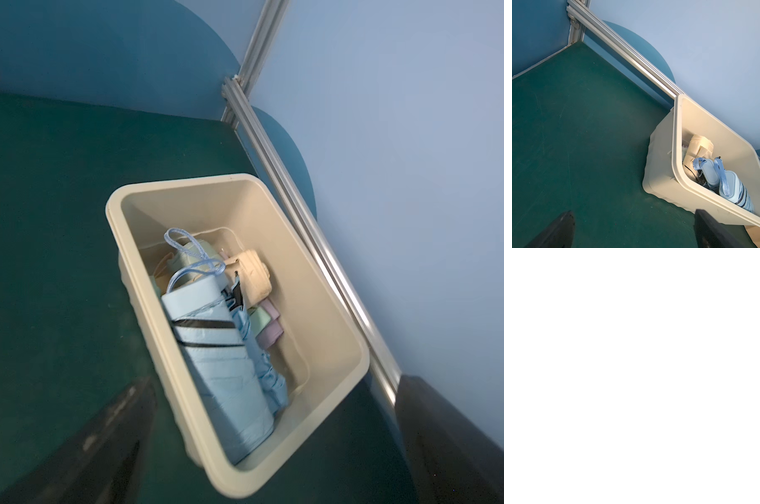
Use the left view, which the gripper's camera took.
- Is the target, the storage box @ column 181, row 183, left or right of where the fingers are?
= left
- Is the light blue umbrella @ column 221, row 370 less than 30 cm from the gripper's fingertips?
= Yes.
